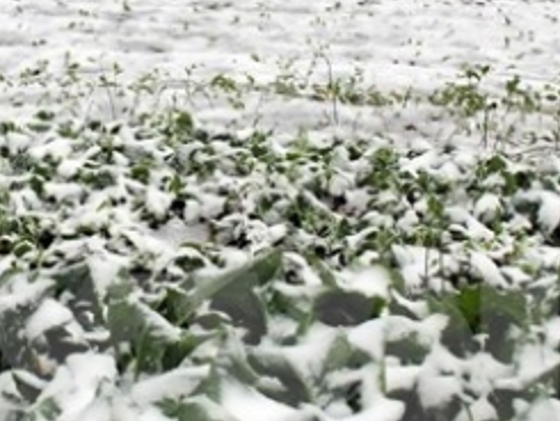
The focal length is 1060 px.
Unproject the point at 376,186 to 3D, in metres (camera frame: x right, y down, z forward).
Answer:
(0.33, -0.09, 3.91)

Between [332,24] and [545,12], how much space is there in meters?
2.15

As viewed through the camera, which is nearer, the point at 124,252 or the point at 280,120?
the point at 124,252

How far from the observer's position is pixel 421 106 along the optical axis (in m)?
5.69

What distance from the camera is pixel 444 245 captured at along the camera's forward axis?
3119 millimetres

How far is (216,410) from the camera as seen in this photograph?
1375mm

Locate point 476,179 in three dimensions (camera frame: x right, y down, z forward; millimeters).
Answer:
(675, -110, 3892)

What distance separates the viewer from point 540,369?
1.60 m

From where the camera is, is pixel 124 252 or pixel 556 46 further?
pixel 556 46

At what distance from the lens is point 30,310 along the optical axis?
1.77 metres

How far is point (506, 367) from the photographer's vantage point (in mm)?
1644

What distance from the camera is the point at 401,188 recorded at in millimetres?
3859

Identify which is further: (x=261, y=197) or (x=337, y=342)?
(x=261, y=197)

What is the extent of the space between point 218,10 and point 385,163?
5.12 metres

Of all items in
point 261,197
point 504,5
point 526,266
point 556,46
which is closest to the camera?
point 526,266

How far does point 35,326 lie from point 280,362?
0.41m

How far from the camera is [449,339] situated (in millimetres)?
1750

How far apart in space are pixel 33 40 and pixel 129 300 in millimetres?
6210

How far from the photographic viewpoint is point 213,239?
353cm

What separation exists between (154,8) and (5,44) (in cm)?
169

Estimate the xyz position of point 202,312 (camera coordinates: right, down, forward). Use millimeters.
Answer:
(-135, 175, 1834)

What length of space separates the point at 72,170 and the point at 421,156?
1402 mm

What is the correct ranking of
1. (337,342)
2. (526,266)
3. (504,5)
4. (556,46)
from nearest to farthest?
(337,342) < (526,266) < (556,46) < (504,5)
